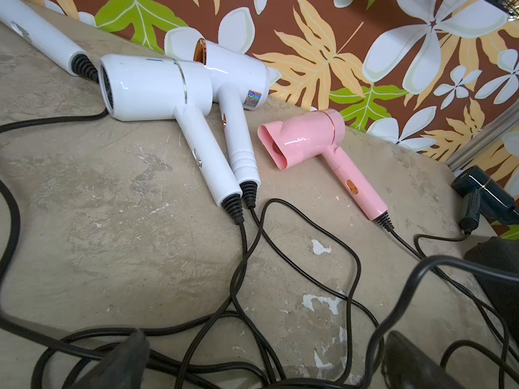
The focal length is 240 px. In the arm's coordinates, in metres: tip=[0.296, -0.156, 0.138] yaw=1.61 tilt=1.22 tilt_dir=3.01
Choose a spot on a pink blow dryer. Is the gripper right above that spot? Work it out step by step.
Pink blow dryer: at (302, 140)
Where the gripper would land: (200, 388)
Gap right in the picture ≈ 0.083 m
Gap up in the picture ≈ 0.274 m
Picture right, in the arm's axes = (cos(yaw), sin(yaw)) = (cos(1.61), sin(1.61)) = (-0.039, 0.999)
Picture up, in the arm's axes = (-sin(yaw), cos(yaw)) = (-0.999, -0.039)
Move = gap right * picture right + gap up * picture up = 0.083 * (-0.039, 0.999) + 0.274 * (-0.999, -0.039) = (-0.277, 0.072) m
Goal = tip + move = (0.296, -0.156) + (-0.277, 0.072) = (0.019, -0.084) m
Distance to move = sqrt((-0.277)^2 + 0.072^2) = 0.286 m
Lined up (within 0.02 m)? 0.286 >= 0.02, so no
